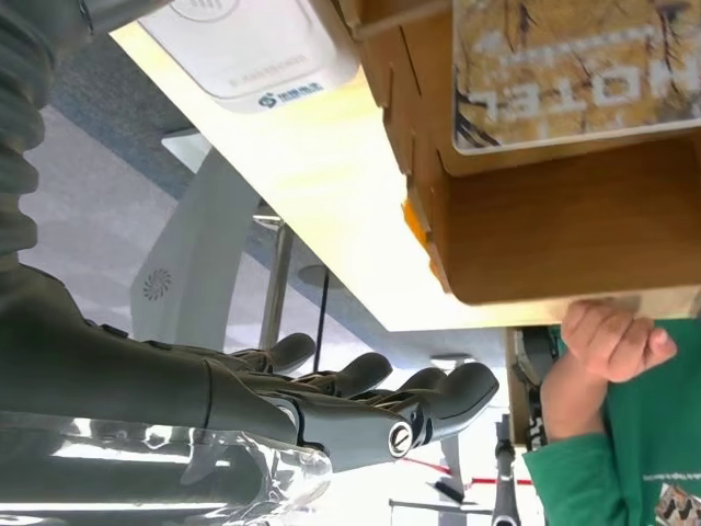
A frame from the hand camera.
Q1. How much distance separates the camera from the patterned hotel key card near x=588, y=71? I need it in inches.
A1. Approx. 4.2 in.

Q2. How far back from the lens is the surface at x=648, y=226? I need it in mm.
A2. Approx. 194 mm.

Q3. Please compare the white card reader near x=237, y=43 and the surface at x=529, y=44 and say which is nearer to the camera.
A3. The surface at x=529, y=44.

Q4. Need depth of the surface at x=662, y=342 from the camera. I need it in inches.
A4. Approx. 18.5 in.

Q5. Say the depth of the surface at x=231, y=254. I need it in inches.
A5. Approx. 55.1 in.

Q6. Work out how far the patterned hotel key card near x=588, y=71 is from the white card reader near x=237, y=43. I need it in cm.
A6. Approx. 16.9 cm.

